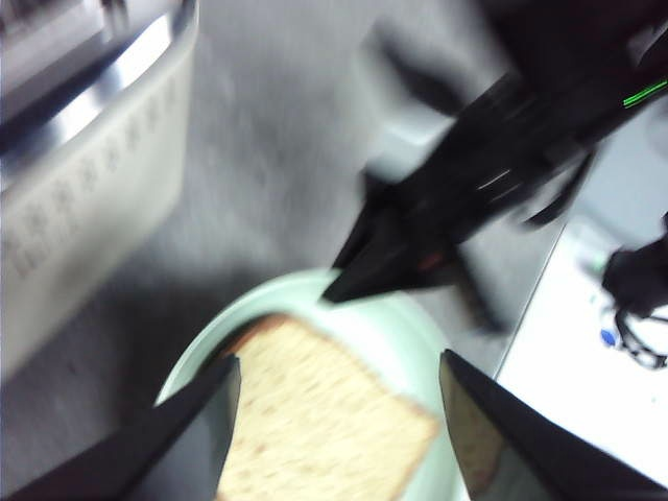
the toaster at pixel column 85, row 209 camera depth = 0.21 metres
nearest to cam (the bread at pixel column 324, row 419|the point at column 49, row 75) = The point at column 49, row 75
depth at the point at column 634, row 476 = 0.07 metres
